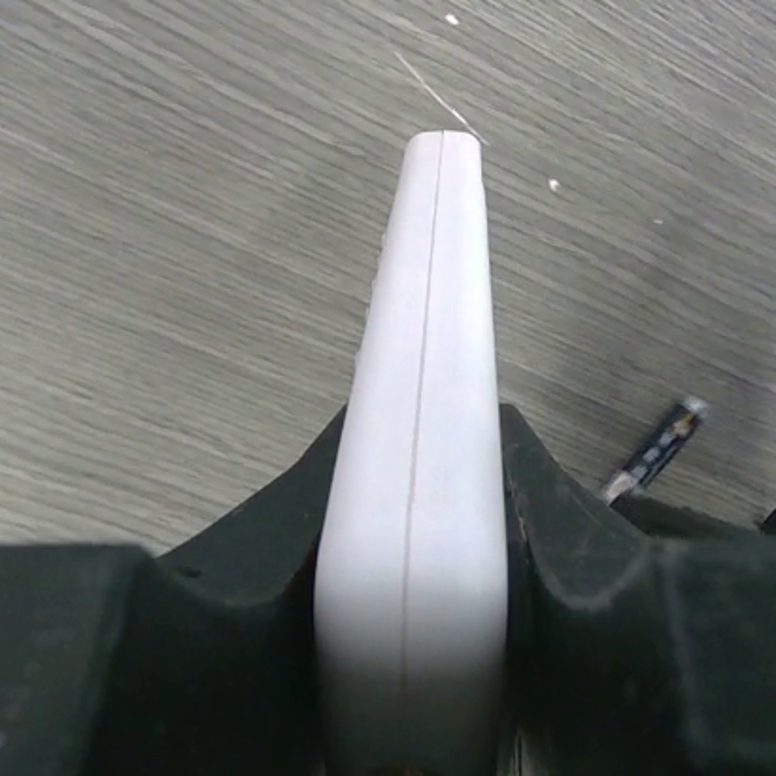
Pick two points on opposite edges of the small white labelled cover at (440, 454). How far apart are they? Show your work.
Real size ≈ 1.7 cm
Endpoints: (338, 454), (499, 454)
Apparent size = 499 − 338 = 161 px
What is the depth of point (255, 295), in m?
0.22
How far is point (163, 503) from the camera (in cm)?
21.7
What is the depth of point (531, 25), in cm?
24.2
